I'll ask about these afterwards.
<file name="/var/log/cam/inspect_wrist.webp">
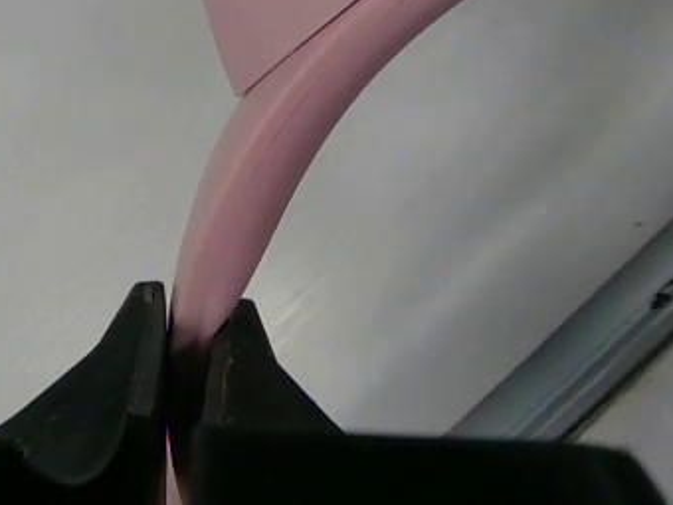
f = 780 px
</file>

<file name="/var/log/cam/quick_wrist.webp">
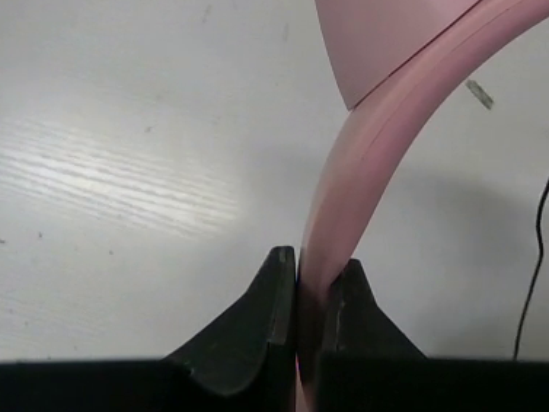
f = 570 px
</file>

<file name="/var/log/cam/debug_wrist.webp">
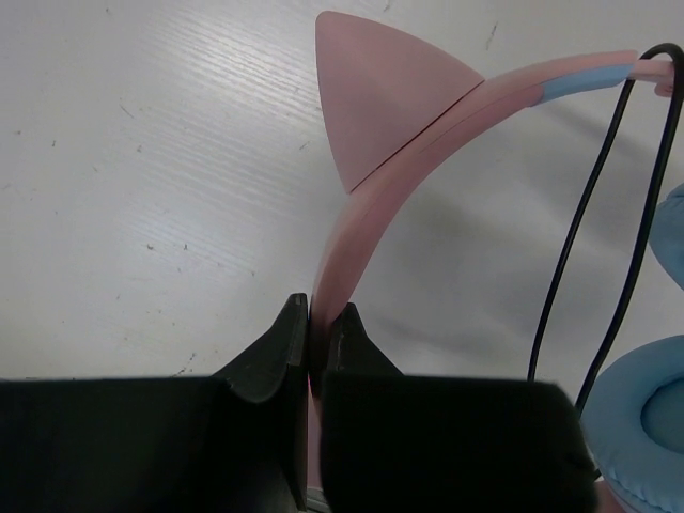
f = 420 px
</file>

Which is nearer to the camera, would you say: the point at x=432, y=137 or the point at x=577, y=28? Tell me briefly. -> The point at x=432, y=137.
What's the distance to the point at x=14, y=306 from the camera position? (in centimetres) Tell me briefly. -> 31.7 centimeters, roughly.
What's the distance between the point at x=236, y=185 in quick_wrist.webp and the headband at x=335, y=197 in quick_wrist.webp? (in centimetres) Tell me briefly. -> Roughly 34.0 centimeters.
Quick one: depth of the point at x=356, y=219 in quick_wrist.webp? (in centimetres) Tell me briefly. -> It's roughly 12.0 centimeters from the lens.
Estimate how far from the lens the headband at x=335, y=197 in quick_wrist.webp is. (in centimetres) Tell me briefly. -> Approximately 11.9 centimeters.
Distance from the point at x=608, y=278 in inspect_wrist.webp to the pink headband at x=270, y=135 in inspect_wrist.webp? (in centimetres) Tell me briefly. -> It's about 34.3 centimeters.
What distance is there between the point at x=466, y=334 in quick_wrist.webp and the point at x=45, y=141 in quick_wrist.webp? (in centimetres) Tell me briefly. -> ~36.5 centimeters
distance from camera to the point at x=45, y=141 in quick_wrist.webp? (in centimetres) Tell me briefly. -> 44.4 centimeters or so.
